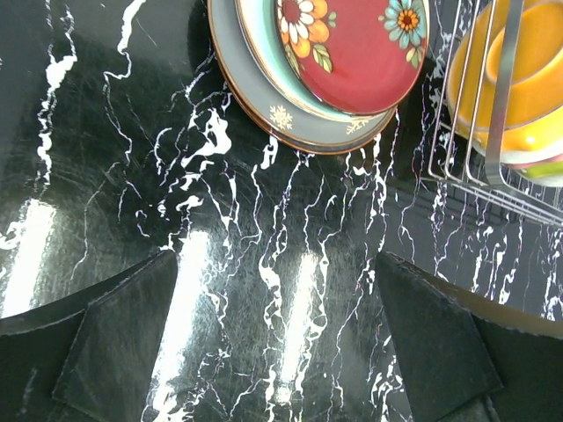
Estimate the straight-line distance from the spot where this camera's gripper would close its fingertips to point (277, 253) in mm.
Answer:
186

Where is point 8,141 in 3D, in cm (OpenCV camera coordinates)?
(-19.2, -5.1, 23.7)

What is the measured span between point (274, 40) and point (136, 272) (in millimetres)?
223

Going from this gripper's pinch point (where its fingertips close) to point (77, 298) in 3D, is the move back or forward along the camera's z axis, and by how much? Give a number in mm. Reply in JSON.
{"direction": "back", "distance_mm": 59}

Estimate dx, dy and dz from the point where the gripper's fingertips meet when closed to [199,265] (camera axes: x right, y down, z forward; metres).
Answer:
(-0.071, 0.026, 0.151)

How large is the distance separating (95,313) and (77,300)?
0.011 meters

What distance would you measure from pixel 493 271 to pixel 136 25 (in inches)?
20.84

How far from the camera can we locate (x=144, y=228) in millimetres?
279

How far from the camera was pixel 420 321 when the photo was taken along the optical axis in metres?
0.101

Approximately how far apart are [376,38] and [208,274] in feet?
0.873

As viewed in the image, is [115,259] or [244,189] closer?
[115,259]

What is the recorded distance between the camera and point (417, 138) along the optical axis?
0.415 metres

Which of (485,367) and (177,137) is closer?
(485,367)

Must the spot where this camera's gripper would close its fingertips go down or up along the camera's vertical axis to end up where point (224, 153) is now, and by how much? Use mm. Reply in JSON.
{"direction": "up", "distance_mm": 74}

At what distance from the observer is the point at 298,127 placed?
30.3cm

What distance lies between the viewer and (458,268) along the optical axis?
0.456 m

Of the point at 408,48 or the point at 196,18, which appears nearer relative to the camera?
the point at 196,18

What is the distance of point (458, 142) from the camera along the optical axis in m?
0.447

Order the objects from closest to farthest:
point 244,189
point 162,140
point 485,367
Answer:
point 485,367, point 162,140, point 244,189

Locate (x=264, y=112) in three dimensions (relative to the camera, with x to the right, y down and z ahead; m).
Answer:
(-0.016, -0.086, 0.288)

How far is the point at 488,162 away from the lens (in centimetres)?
31.2

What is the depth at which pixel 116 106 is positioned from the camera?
267 millimetres

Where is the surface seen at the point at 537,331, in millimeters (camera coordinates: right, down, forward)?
(48, 22, 64)

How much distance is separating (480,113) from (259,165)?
22.7 centimetres

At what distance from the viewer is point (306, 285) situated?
351 millimetres

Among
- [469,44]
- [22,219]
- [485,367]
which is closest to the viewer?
[485,367]

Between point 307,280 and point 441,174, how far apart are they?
0.229 m
